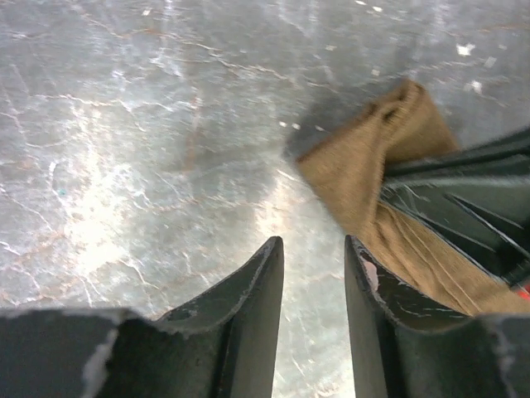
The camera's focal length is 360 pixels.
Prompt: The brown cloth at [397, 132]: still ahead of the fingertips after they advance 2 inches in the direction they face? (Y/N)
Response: Y.

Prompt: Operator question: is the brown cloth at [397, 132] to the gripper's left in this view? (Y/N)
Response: N.

